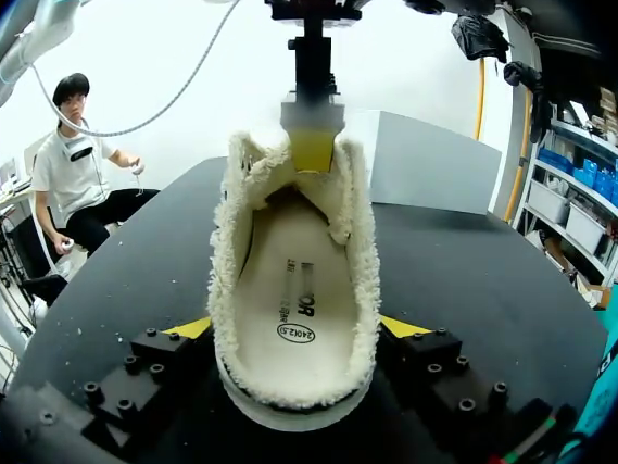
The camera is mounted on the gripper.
Q: distance camera the point at <188, 78>
A: 98 cm.
Q: Is distance camera to the point at <213, 130> smaller than 58 cm? Return a boolean.
A: False
Q: How far does the camera sit from the insole @ <297, 305>?
A: 11 cm.
Q: Can you tell how far the point at <434, 158> is from the camera?
A: 31 cm.
Q: what is distance of the point at <166, 177> to the camera
A: 126 cm.
Q: What's the depth of the point at <168, 72> in this frame?
A: 92 cm.
Q: Give me the depth of the point at <207, 240>.
A: 21 cm.
Q: Quick one: depth of the point at <110, 245>?
A: 18 cm.
